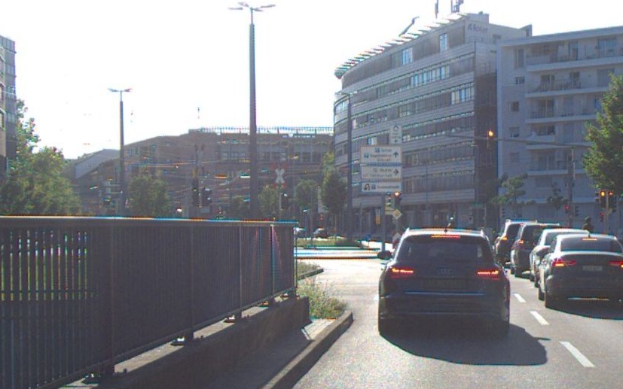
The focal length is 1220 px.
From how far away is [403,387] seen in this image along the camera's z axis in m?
11.7

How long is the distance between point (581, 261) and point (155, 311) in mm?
14782

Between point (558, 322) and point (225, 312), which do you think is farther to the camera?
point (558, 322)

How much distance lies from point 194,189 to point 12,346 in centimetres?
4703

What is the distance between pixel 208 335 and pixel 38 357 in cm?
487

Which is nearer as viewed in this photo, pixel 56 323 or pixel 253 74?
pixel 56 323

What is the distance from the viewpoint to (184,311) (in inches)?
406

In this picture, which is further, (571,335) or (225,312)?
(571,335)

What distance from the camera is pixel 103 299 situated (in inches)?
315

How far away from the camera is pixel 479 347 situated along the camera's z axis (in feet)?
49.9

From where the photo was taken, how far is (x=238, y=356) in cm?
1193

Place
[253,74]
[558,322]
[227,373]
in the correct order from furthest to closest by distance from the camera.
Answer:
[253,74], [558,322], [227,373]

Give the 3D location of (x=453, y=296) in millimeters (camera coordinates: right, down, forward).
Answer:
(1849, 1264, 15765)

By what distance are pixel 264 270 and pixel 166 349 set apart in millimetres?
4342

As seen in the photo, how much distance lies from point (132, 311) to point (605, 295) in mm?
15492

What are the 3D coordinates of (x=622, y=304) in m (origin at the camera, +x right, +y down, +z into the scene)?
(6.43, 2.18, 24.64)

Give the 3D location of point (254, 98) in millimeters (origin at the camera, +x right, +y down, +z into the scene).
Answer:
(-2908, -4734, 64015)

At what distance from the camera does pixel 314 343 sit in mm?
14352

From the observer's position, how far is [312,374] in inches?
491

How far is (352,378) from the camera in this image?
12.2m

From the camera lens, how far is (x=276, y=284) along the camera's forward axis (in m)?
15.6

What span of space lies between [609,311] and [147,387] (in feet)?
49.7

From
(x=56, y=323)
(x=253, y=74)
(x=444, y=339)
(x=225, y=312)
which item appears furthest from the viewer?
(x=253, y=74)
